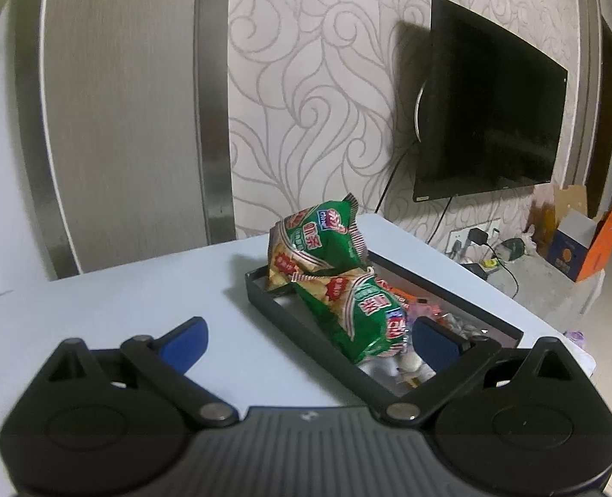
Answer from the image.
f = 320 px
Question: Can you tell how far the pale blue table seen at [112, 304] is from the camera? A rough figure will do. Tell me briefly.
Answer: Along the camera's viewing axis, the pale blue table seen at [112, 304] is 39 centimetres out.

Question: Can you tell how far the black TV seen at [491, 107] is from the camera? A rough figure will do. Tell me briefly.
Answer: Along the camera's viewing axis, the black TV seen at [491, 107] is 74 centimetres out.

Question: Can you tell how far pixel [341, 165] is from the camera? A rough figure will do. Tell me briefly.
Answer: Along the camera's viewing axis, pixel [341, 165] is 73 centimetres out.

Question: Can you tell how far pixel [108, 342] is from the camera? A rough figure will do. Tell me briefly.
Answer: Along the camera's viewing axis, pixel [108, 342] is 33 centimetres out.

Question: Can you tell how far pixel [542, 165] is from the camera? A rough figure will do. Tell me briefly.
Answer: Along the camera's viewing axis, pixel [542, 165] is 102 centimetres out.

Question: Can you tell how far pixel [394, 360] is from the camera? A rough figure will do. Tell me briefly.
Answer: Along the camera's viewing axis, pixel [394, 360] is 32 centimetres out.

